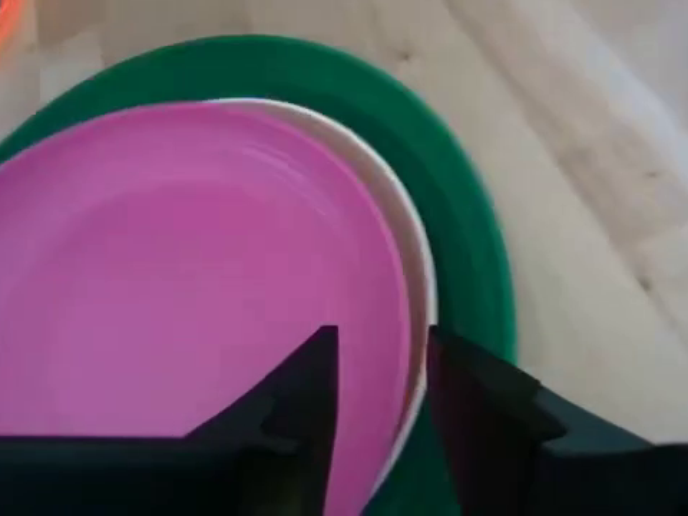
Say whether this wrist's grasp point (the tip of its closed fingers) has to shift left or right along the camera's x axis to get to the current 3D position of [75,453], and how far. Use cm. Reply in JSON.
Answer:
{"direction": "left", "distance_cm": 2.9}

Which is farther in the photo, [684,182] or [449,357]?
[684,182]

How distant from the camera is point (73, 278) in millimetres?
186

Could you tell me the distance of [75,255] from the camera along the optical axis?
0.616 ft

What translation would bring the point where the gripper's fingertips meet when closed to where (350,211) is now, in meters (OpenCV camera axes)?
(-0.007, -0.035, 0.041)

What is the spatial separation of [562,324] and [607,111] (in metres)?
0.089

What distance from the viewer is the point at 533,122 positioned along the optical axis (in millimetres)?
190

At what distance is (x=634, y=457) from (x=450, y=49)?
20.9cm

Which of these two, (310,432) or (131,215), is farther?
(131,215)

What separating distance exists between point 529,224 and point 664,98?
73 millimetres

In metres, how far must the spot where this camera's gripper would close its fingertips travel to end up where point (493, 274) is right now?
0.043

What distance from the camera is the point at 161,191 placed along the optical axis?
18.2cm

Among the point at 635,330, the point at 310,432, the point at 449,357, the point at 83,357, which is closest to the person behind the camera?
the point at 310,432

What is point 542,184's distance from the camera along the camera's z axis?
0.588 feet

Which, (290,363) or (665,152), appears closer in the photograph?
(290,363)

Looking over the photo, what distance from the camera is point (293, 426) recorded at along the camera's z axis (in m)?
0.061

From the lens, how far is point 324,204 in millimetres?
158

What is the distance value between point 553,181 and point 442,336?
0.357 feet

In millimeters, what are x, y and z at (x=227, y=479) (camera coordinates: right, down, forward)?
(-9, 17, 35)

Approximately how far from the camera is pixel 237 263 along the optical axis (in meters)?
0.172

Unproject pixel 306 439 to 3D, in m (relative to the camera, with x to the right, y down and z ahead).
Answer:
(-0.005, 0.024, 0.061)

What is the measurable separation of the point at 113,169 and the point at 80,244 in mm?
34

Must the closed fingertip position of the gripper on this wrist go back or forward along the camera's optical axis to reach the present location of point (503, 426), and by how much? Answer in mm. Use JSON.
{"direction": "back", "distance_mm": 43}

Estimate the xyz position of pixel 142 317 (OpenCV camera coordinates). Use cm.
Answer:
(-7.7, 2.3, 17.6)

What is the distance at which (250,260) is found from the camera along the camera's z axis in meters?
0.170

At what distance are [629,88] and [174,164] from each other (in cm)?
18.2

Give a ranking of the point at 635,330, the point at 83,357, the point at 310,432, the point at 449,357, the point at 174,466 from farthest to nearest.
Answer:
the point at 83,357 → the point at 635,330 → the point at 449,357 → the point at 310,432 → the point at 174,466
